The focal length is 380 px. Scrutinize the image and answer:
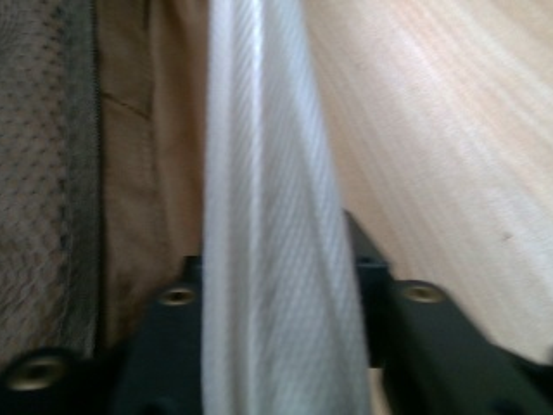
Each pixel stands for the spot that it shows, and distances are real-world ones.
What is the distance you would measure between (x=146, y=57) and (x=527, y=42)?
0.484 feet

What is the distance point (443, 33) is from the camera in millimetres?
152

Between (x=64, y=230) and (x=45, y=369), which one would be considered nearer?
(x=45, y=369)

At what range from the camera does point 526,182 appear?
135 millimetres

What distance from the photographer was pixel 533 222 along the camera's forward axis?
0.131 meters

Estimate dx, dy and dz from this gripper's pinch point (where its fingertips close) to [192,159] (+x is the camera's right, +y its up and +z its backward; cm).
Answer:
(-3.3, 2.6, -3.8)

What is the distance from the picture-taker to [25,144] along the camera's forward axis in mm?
99

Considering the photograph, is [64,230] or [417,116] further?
[417,116]

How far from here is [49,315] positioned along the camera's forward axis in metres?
0.093

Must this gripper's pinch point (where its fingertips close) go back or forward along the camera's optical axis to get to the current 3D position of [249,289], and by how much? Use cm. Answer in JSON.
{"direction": "back", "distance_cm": 4.5}

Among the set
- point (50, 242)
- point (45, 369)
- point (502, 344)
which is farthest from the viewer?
point (502, 344)

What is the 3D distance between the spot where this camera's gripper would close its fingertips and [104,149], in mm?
60

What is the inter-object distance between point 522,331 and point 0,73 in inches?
6.98

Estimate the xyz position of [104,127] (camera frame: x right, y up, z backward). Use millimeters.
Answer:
(-56, 26, -118)

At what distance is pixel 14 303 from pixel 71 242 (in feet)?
0.066

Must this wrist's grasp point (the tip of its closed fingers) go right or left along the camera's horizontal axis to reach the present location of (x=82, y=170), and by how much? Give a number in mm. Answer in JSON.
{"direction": "left", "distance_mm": 56}

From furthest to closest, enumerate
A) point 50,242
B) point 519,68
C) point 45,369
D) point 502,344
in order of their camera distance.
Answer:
point 519,68 > point 502,344 > point 50,242 > point 45,369

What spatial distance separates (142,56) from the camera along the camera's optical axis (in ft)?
0.494

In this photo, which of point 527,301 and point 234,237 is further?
point 527,301

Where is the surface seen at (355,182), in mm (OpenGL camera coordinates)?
(29, 9, -142)

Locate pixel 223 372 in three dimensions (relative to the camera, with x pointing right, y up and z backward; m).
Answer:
(-0.009, -0.027, -0.060)

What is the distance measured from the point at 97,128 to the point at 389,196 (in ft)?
0.335

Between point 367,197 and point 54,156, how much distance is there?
0.104m

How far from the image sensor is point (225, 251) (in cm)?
7.0

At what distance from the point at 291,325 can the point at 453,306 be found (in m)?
0.031

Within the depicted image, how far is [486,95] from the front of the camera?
0.144 metres

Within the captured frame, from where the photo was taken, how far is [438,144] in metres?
0.142
